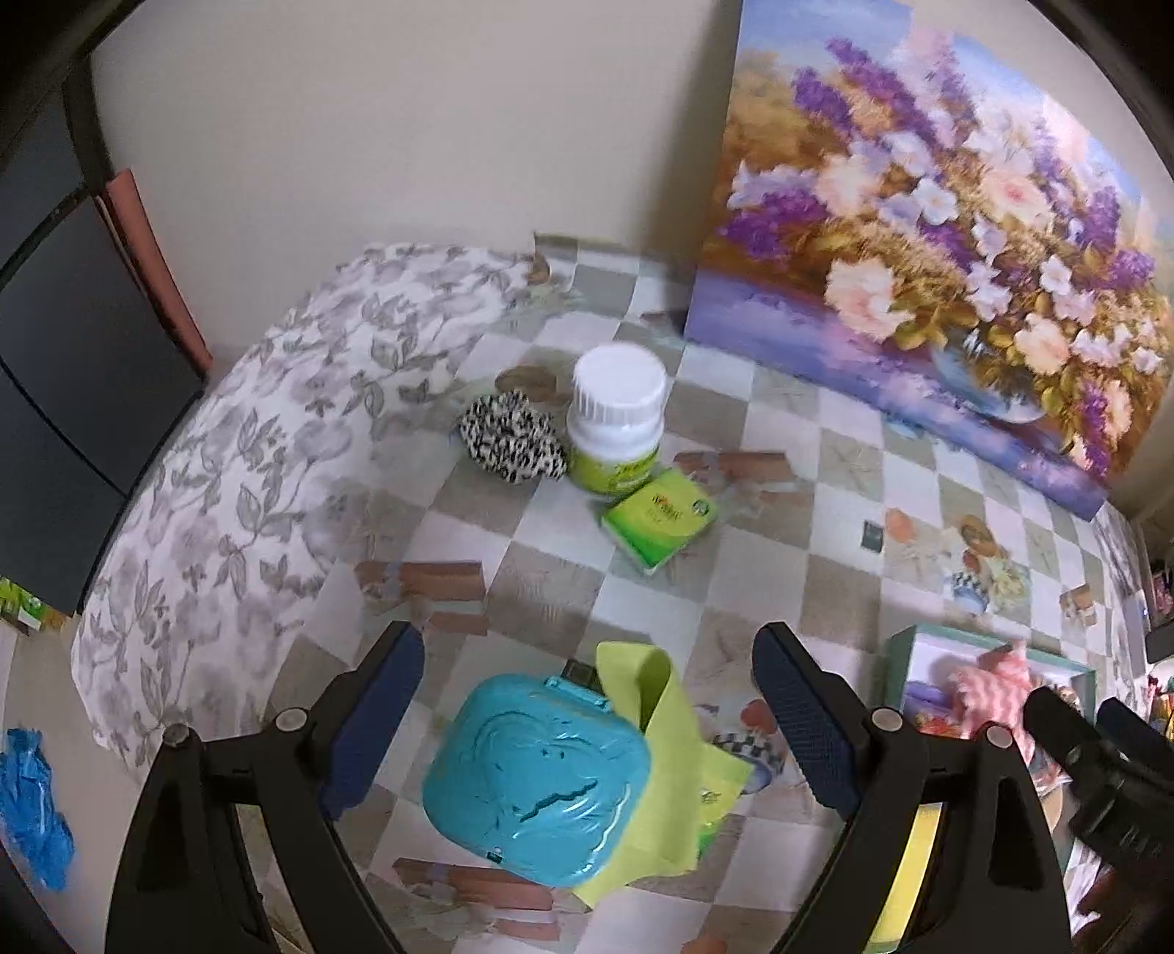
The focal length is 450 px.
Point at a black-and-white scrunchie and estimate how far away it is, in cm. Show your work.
Location: (511, 437)
Opposite edges: (491, 472), (541, 411)
Size in pixels = sqrt((541 - 491)^2 + (472 - 411)^2) = 79 px
Physical size ≈ 5.5 cm
Distance = focal length * physical size / size in pixels = 450 * 5.5 / 79 = 31.3 cm
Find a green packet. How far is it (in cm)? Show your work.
Location: (661, 525)
Opposite edges: (638, 488), (684, 546)
Size in pixels = sqrt((684 - 638)^2 + (546 - 488)^2) = 74 px
Physical size ≈ 4.8 cm
Distance = focal length * physical size / size in pixels = 450 * 4.8 / 74 = 29.2 cm
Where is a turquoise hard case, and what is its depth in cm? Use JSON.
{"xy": [536, 778], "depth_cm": 14.9}
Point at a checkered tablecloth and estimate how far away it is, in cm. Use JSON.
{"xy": [771, 529], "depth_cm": 30.0}
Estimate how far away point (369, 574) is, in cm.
28.3
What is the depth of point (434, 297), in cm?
43.8
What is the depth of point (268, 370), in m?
0.393
